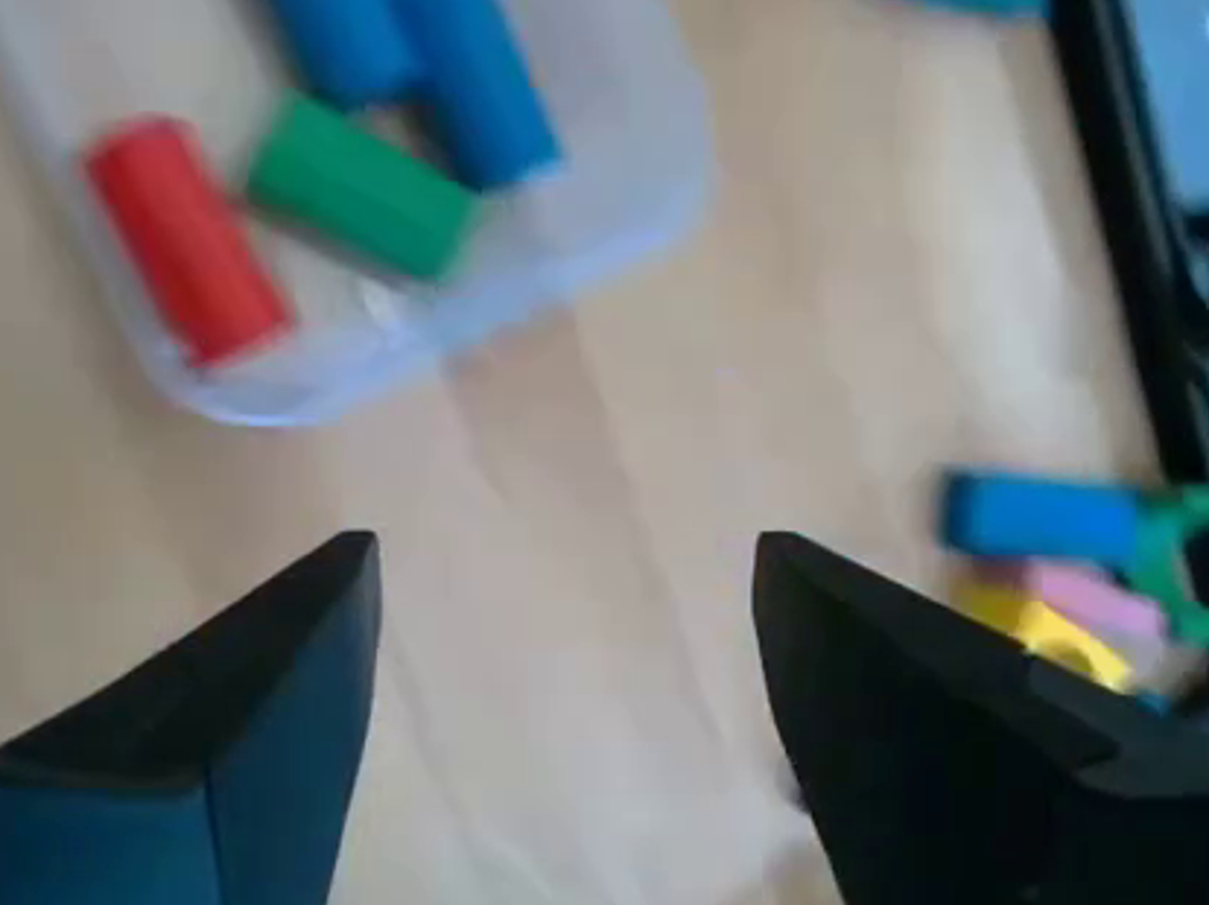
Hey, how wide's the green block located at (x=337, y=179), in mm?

30 mm

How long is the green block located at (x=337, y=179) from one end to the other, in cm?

5.7 cm

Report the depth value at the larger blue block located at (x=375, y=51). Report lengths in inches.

9.9 in

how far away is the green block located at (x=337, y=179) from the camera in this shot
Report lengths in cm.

24.9 cm

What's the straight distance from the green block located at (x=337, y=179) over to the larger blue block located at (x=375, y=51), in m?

0.036 m

